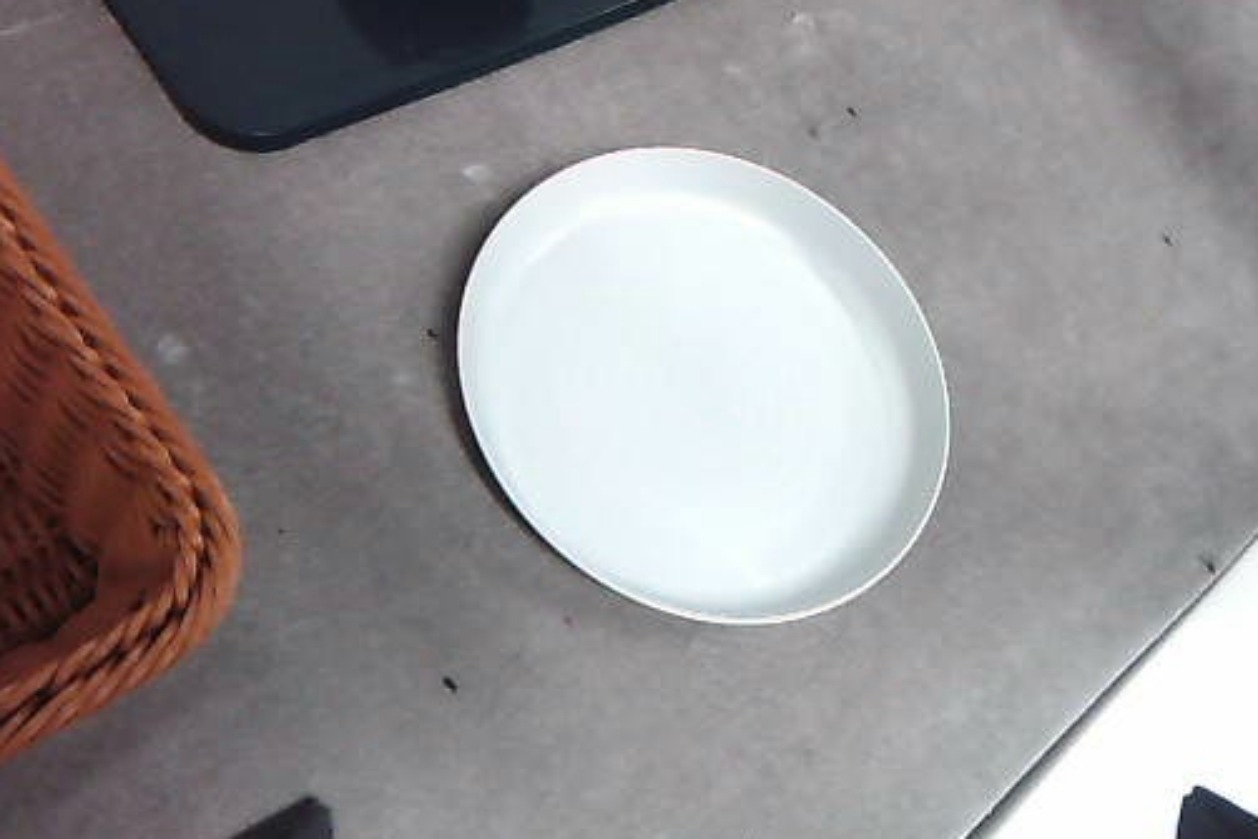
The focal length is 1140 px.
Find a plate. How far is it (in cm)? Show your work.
Pixel: (704, 378)
Edges: (517, 200), (888, 571)
Span in the image = √((888 − 517)² + (571 − 200)²) = 525 px
Real span ≈ 18.9 cm
Depth = focal length × real span / span in the image = 1140 × 18.9 / 525 = 41.0 cm
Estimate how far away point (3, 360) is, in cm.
31.0
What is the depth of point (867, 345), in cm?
45.7
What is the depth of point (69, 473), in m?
0.31
